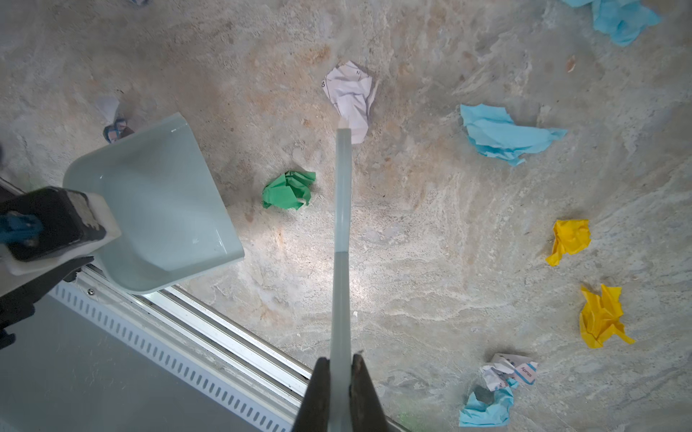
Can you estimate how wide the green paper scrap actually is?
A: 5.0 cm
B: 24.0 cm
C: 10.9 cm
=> A: 5.0 cm
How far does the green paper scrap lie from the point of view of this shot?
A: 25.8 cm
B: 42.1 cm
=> A: 25.8 cm
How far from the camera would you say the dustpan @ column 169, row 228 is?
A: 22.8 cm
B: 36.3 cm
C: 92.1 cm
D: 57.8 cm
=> A: 22.8 cm
